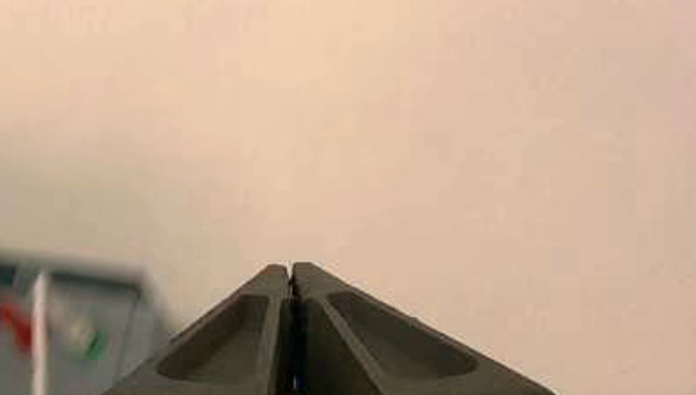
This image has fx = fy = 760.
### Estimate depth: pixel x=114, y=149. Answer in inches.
Approx. 14.9 inches.

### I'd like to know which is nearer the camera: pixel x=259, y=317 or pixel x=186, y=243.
Pixel x=259, y=317.

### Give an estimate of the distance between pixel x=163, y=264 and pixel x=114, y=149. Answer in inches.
Approx. 2.9 inches.

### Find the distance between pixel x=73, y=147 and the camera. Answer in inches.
Approx. 14.9 inches.

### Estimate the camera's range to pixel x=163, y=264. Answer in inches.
Approx. 13.7 inches.

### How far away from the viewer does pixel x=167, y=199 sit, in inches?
Approx. 14.4 inches.

